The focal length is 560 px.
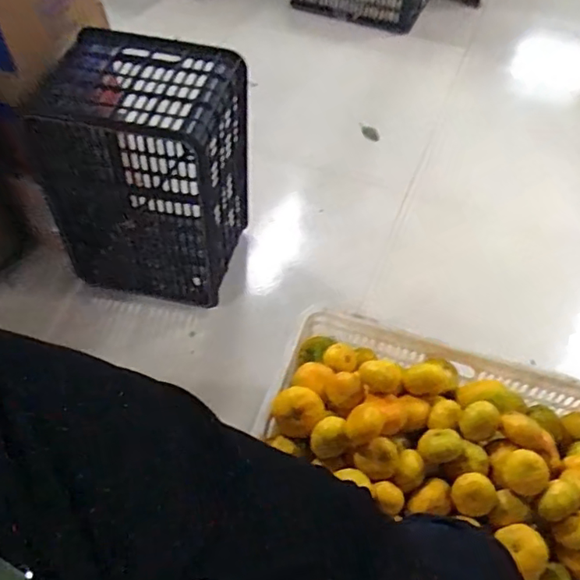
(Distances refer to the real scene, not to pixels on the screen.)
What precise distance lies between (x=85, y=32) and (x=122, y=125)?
24.8cm

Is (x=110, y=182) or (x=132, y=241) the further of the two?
(x=132, y=241)

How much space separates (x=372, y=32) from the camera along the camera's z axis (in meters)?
1.93

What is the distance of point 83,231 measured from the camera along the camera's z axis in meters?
1.08

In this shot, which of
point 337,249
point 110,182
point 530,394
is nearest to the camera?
point 530,394

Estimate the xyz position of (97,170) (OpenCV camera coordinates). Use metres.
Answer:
(-0.325, -0.202, 0.948)

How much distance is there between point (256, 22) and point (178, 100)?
0.92 metres

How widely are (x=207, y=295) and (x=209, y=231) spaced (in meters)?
0.18

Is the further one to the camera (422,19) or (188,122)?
(422,19)

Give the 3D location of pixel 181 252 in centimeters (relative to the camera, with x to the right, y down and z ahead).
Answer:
(-21.2, -7.2, 109.4)

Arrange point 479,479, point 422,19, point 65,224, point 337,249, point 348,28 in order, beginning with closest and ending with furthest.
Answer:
point 479,479 < point 65,224 < point 337,249 < point 348,28 < point 422,19

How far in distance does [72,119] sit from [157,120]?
0.13 m

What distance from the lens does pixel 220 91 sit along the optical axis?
0.94 meters

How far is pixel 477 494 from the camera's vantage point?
2.340 ft

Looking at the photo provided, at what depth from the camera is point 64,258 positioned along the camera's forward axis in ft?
3.71

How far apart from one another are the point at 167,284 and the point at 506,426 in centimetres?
70.8

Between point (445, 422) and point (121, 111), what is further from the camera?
point (121, 111)

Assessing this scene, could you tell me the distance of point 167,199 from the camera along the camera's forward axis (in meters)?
0.97

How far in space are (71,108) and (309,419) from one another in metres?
0.62

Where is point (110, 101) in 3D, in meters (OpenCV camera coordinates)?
(-0.300, -0.314, 0.936)

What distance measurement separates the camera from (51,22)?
0.95m

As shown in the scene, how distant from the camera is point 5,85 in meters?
0.91

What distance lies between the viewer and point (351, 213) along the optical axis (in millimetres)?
1416
